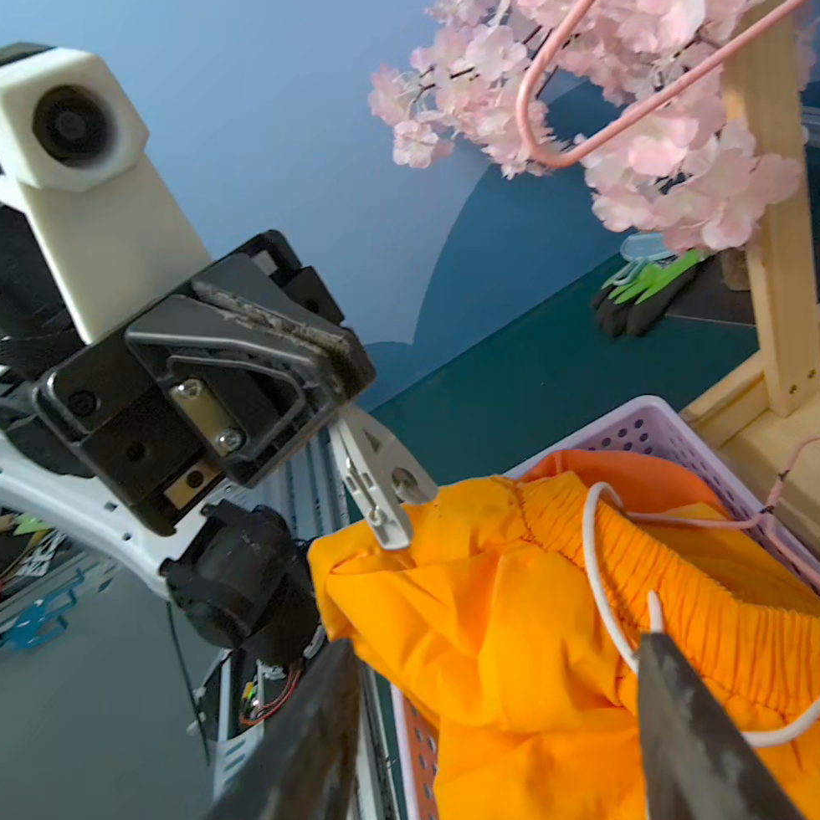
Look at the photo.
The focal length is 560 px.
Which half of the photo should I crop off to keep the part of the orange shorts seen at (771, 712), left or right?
left
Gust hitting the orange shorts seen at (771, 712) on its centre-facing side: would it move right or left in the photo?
right
